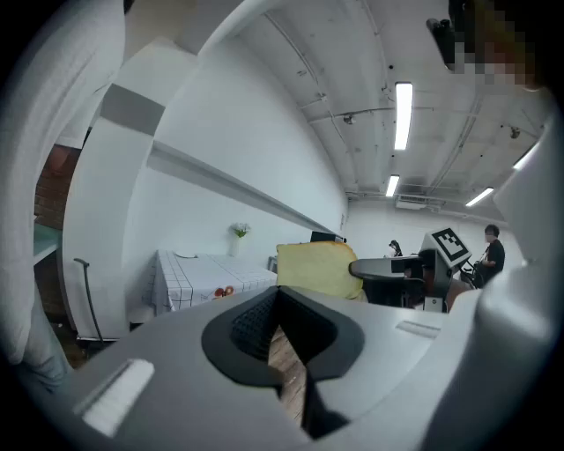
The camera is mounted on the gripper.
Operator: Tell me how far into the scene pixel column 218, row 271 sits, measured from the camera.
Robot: 79.5 cm.
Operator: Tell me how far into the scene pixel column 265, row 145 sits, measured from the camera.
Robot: 127.8 cm.
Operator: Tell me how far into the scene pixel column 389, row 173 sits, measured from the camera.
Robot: 273.6 cm.
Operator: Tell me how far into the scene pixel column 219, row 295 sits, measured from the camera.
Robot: 61.5 cm.
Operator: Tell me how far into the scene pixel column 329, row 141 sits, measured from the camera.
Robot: 230.4 cm.
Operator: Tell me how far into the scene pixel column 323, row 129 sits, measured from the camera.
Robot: 205.8 cm.
